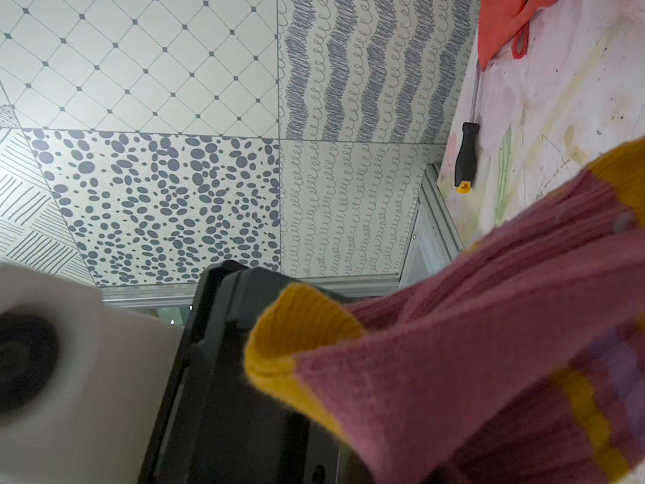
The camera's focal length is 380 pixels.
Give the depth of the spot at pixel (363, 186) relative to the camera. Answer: 678 mm
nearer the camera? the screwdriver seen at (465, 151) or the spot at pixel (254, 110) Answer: the screwdriver seen at (465, 151)
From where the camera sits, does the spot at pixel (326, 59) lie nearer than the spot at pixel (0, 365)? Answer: no
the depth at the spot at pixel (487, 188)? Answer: 442 mm
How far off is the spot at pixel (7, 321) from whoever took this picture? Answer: 97 mm
